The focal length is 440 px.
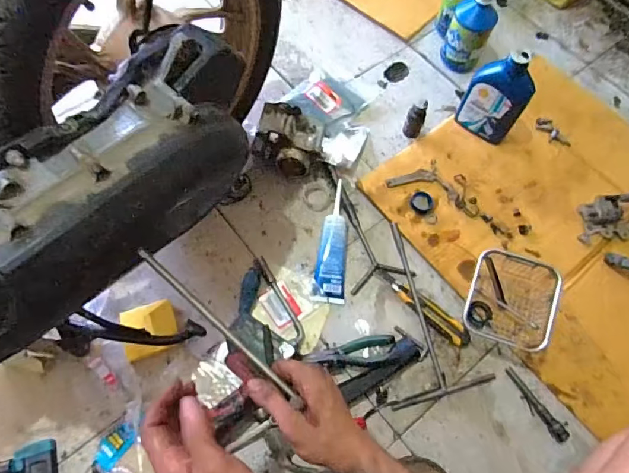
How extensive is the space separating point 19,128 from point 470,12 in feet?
2.820

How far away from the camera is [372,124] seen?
952 millimetres

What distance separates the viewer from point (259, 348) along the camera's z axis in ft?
2.144

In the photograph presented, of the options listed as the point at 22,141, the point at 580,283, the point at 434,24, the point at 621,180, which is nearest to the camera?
the point at 22,141

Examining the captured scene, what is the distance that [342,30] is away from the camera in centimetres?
108.7

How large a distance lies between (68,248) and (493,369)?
2.195 ft

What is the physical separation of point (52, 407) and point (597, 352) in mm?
932

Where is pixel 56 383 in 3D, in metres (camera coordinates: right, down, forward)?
(-0.430, 0.245, 0.728)

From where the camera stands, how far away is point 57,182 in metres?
0.457

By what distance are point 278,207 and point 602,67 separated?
89.6 centimetres

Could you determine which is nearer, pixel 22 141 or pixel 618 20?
pixel 22 141

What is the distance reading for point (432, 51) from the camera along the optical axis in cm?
106.6

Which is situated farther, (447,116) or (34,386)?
(447,116)

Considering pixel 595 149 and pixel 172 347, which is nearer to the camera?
pixel 172 347

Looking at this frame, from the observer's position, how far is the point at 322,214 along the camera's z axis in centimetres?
85.0

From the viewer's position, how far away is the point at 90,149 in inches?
18.83

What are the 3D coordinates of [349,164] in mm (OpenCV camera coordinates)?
(70, -143, 868)

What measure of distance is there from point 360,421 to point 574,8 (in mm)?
1176

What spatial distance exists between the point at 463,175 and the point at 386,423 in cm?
50.7

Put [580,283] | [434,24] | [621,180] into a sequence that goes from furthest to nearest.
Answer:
[434,24] → [621,180] → [580,283]

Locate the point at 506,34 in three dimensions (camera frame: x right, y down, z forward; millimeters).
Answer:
(506, -531, 1151)

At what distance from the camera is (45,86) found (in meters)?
0.500

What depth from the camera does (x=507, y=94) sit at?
83.5 cm
